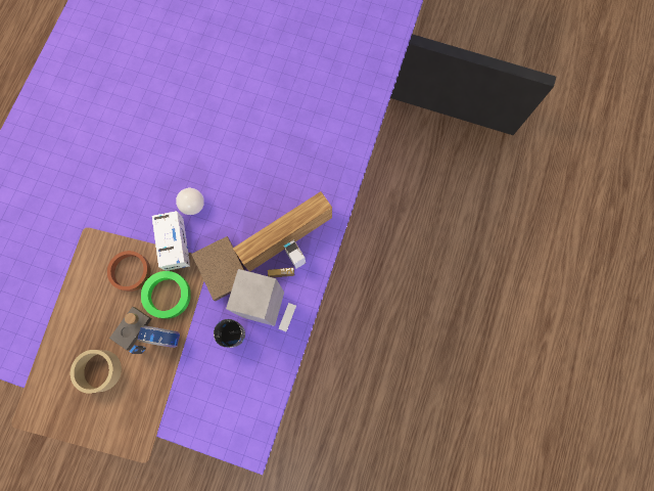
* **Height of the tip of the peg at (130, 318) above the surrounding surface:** 2.0 centimeters
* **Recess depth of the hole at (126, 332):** 0.6 centimeters
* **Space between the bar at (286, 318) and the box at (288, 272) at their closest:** 6.2 centimeters
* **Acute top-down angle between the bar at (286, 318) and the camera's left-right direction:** 69°
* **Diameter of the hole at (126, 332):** 2.4 centimeters
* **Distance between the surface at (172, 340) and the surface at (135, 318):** 10.7 centimeters
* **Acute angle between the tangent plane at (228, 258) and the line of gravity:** 90°
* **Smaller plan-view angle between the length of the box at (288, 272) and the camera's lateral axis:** 5°
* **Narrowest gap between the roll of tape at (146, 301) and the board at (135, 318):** 0.9 centimeters
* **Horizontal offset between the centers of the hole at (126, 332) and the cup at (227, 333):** 23.8 centimeters
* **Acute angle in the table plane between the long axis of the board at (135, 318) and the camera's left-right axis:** 57°
